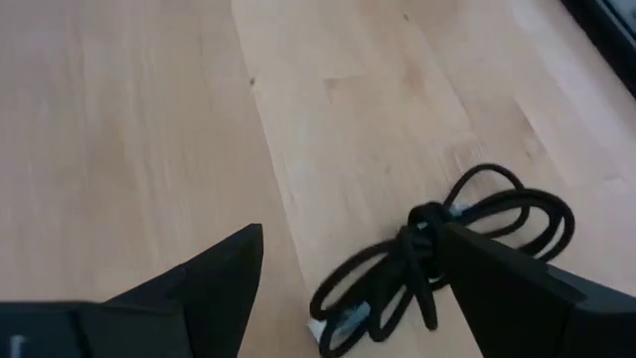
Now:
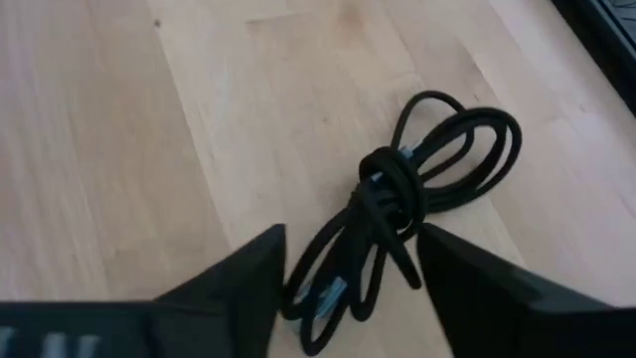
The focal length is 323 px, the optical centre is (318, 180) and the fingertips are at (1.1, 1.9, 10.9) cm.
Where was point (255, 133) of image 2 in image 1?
[328, 178]
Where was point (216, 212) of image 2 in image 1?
[293, 246]
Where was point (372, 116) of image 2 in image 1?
[430, 169]
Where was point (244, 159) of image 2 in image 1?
[318, 201]
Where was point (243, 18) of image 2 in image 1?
[322, 77]
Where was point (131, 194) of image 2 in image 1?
[226, 224]
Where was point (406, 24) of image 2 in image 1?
[465, 86]
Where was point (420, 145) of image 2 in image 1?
[470, 209]
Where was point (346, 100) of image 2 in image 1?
[407, 153]
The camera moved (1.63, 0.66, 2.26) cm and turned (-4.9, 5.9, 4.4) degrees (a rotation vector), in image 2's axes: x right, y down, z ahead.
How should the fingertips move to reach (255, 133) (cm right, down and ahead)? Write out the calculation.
Same point in image 1: (328, 178)
Lens distortion: small
Corrected for the turn = (328, 178) rotated by (4.9, -5.9, -4.4) degrees = (293, 151)
Parallax in x = 293 - 255 = 38 px
Pixels from centre = 293 - 318 = -25 px
Depth = (focal length · move right - pixels from centre · move ahead) / parallax = (323 · 1.63 - (-25) · 2.26) / 38 = (526.49 - (-56.5)) / 38 = 582.99 / 38 = 15.3 cm
Right of the camera = (x - centre x) · depth / focal length = (255 - 318) · 15.3 / 323 = -3.0 cm
Down from the camera = (y - centre y) · depth / focal length = (133 - 180) · 15.3 / 323 = -2.2 cm
From the fingertips = (right, down, depth) - fingertips = (-3.0, -2.2, 15.3) - (1.1, 1.9, 10.9) = (-4.1, -4.1, 4.4) cm
Between the fingers? no
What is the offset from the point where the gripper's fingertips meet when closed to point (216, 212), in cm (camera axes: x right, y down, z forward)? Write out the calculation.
Same point in image 1: (293, 246)
Lens distortion: small
Corrected for the turn = (293, 246) rotated by (4.9, -5.9, -4.4) degrees = (264, 221)
Parallax in x = 264 - 216 = 48 px
Pixels from centre = 264 - 318 = -54 px
Depth = (focal length · move right - pixels from centre · move ahead) / parallax = (323 · 1.63 - (-54) · 2.26) / 48 = (526.49 - (-122.04)) / 48 = 648.53 / 48 = 13.5 cm
Right of the camera = (x - centre x) · depth / focal length = (216 - 318) · 13.5 / 323 = -4.3 cm
Down from the camera = (y - centre y) · depth / focal length = (212 - 180) · 13.5 / 323 = 1.3 cm
From the fingertips = (right, down, depth) - fingertips = (-4.3, 1.3, 13.5) - (1.1, 1.9, 10.9) = (-5.4, -0.6, 2.6) cm
Between the fingers? no
